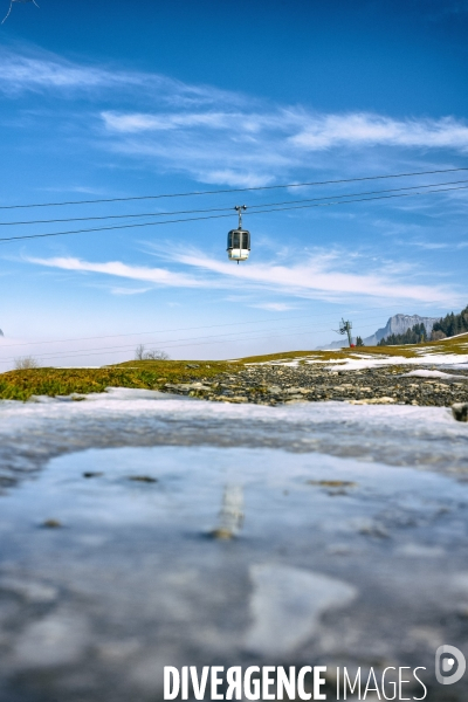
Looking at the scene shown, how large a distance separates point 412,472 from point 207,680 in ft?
10.9

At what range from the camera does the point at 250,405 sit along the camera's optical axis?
9586 millimetres

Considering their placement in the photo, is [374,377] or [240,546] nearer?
[240,546]

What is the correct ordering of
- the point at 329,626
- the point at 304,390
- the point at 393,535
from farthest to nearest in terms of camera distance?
1. the point at 304,390
2. the point at 393,535
3. the point at 329,626

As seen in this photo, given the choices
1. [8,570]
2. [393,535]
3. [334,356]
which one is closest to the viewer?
[8,570]

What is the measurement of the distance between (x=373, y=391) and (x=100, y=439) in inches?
403

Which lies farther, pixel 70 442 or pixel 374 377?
pixel 374 377

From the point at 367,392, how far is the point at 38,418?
9.41 m

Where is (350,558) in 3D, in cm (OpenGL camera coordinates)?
(59, -106, -255)

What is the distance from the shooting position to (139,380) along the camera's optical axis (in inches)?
621

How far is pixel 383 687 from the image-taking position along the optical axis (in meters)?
1.65

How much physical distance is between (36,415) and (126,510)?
4.86 metres

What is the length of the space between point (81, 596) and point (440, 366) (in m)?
38.7

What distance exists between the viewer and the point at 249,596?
6.95 ft

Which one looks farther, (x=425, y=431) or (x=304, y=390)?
(x=304, y=390)

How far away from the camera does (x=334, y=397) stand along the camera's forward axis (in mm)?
12602

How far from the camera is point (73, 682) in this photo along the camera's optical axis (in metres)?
1.56

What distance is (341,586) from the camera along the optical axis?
2248mm

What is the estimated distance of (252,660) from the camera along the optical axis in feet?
5.61

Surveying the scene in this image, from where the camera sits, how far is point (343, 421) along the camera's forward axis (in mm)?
7562

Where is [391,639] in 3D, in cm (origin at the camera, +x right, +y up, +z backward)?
(58, -106, -183)

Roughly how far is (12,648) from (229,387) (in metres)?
13.7

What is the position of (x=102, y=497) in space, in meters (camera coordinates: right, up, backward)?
(-0.94, -1.05, -3.58)
